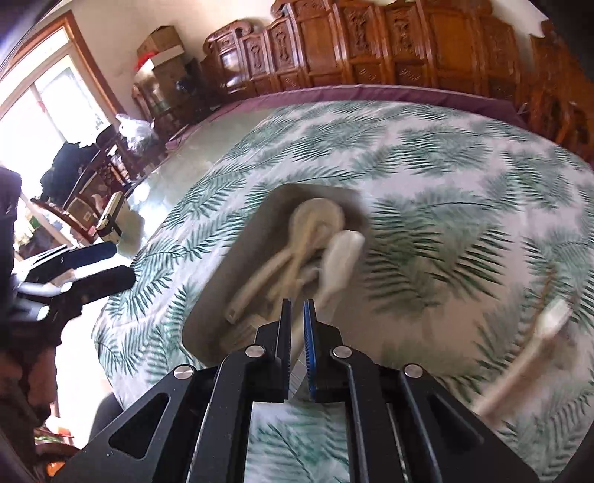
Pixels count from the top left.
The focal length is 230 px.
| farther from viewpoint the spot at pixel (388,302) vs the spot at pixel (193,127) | the spot at pixel (193,127) |
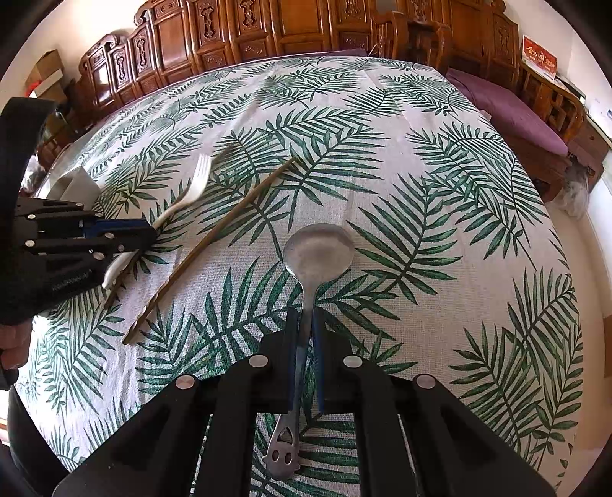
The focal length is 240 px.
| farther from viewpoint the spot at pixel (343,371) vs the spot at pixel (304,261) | the spot at pixel (304,261) |
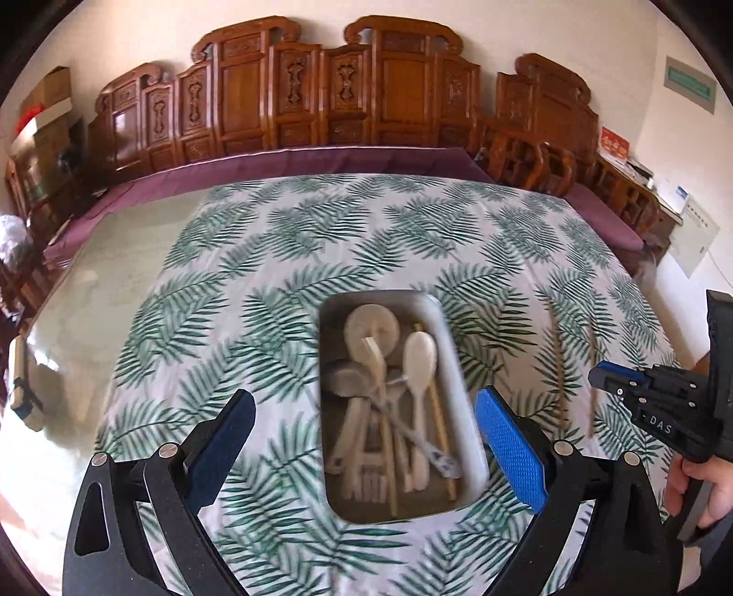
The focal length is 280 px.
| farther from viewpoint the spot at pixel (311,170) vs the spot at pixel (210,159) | the spot at pixel (210,159) |
